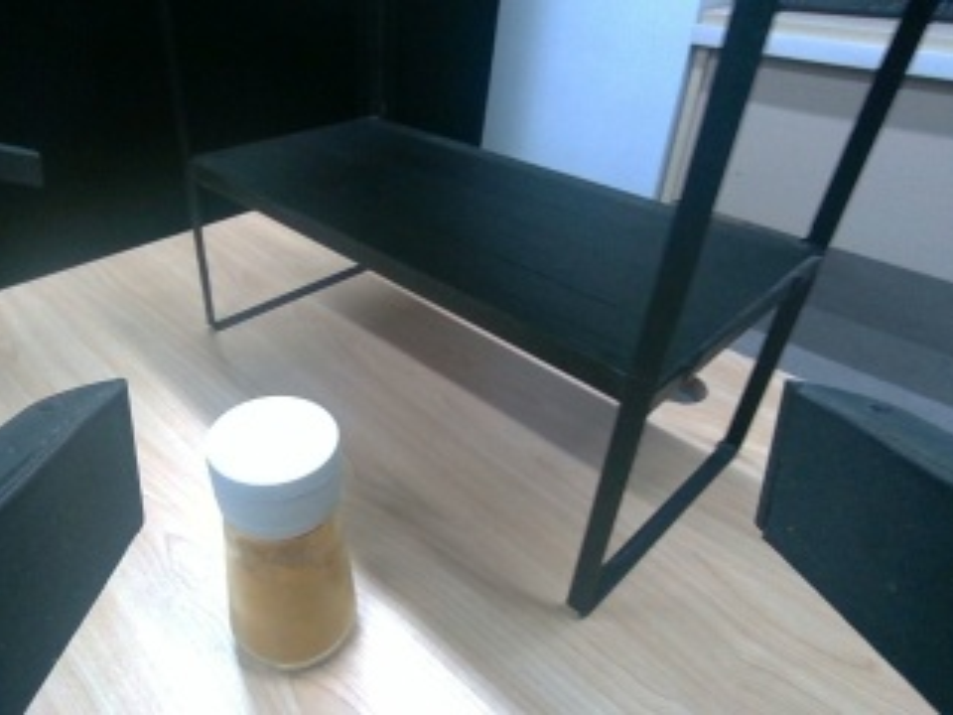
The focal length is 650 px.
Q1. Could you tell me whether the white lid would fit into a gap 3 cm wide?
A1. No.

